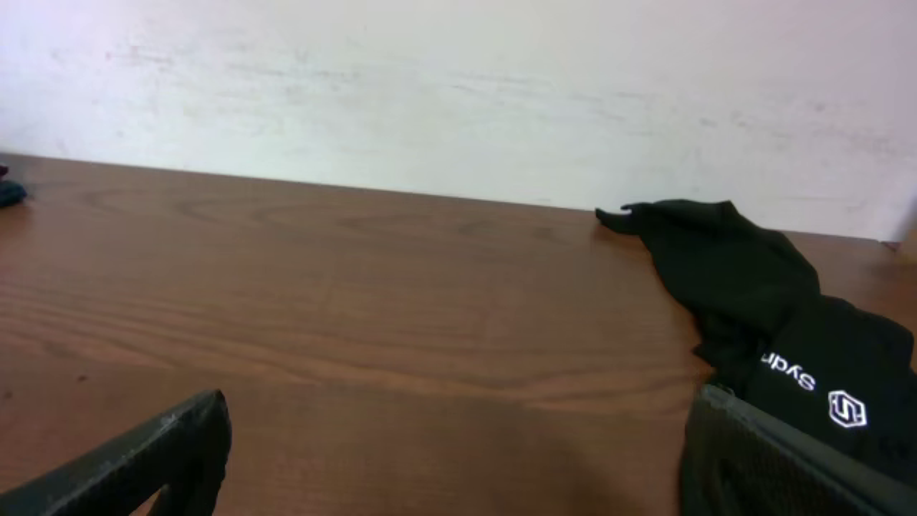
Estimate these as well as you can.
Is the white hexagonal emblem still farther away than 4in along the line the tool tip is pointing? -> Yes.
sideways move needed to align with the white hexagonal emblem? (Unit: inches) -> 9.3in right.
